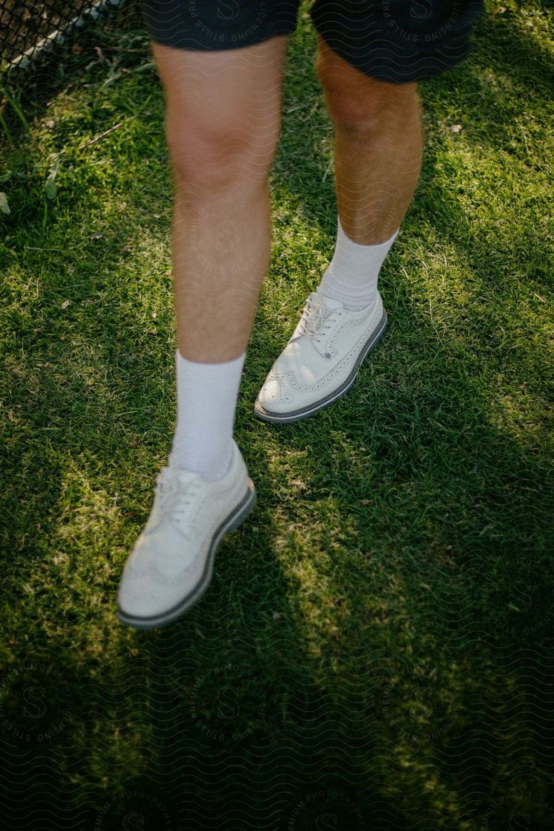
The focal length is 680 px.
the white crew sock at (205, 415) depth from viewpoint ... 782 mm
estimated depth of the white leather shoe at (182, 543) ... 800 mm
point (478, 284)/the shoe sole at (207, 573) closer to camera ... the shoe sole at (207, 573)
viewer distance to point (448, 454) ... 968 mm
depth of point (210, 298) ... 731 mm
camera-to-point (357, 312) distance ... 1001 mm
